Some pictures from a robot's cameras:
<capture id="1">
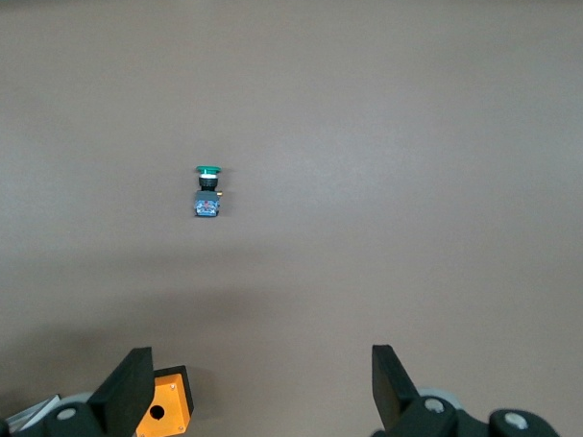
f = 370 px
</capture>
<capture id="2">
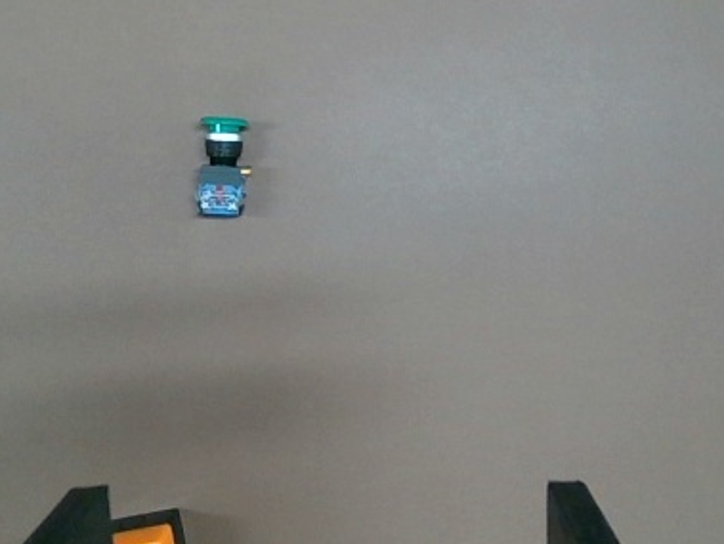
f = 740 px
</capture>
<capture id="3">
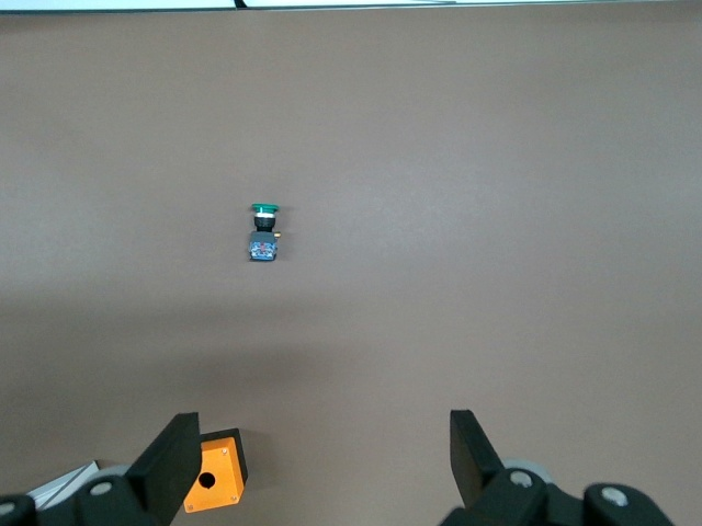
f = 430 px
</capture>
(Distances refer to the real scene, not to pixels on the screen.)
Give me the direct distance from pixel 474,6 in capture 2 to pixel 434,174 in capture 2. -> 0.142 m.
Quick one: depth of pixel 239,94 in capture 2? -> 0.600 m.
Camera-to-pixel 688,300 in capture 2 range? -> 0.627 m.
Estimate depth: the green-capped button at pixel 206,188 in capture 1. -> 0.577 m.
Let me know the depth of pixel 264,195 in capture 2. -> 0.610 m.
